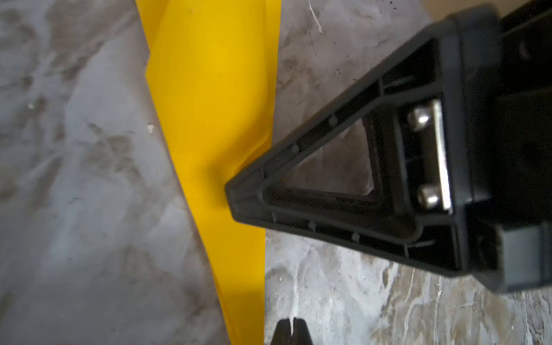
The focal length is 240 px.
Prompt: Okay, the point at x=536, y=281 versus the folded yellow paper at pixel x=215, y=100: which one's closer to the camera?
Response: The point at x=536, y=281

